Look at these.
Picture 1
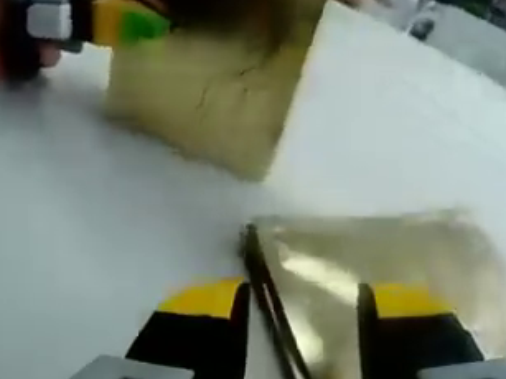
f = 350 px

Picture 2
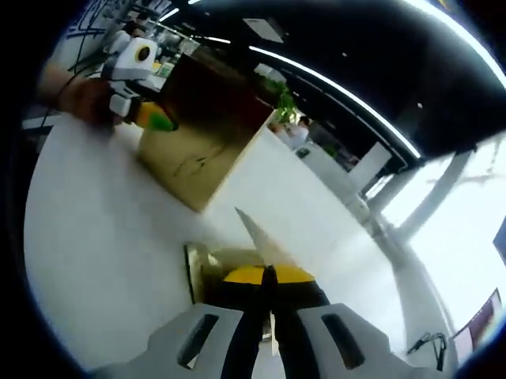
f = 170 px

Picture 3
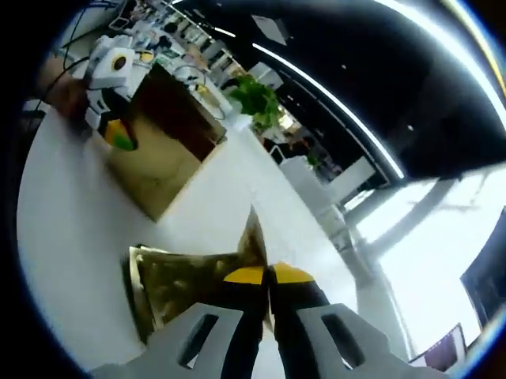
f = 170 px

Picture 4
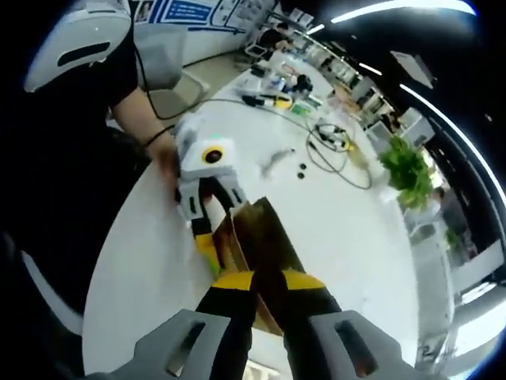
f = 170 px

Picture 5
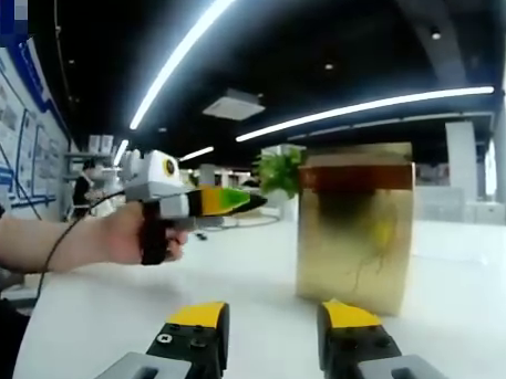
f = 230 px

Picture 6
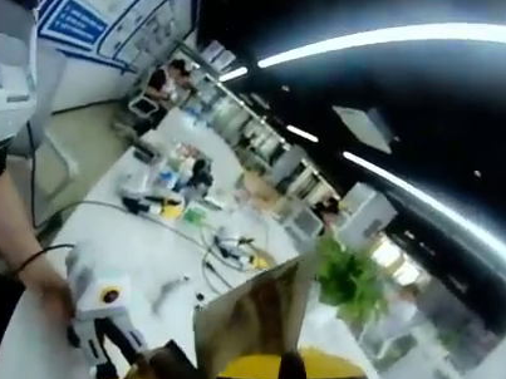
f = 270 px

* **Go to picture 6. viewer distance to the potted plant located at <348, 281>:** 0.81 m.
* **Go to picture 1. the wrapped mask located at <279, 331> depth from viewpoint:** 0.15 m.
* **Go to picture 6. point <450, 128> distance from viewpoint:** 2.43 m.
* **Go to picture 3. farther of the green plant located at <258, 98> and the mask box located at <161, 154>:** The green plant.
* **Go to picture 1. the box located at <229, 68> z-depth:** 0.19 m.
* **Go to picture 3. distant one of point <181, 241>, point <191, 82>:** Point <191, 82>.
